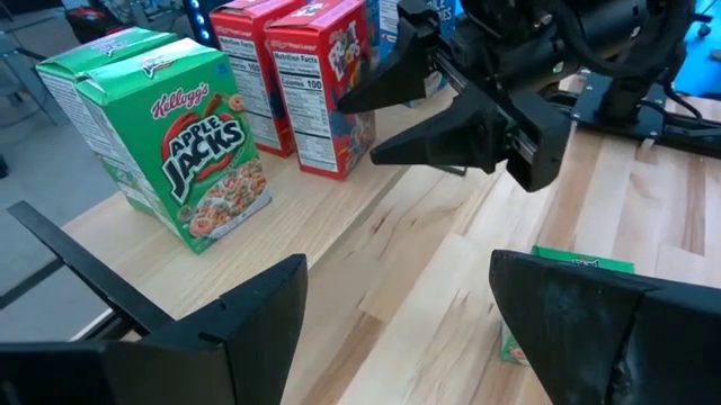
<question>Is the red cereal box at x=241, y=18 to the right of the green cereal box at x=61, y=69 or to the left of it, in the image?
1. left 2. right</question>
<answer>2.</answer>
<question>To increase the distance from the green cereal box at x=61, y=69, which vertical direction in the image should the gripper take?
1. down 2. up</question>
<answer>1.</answer>
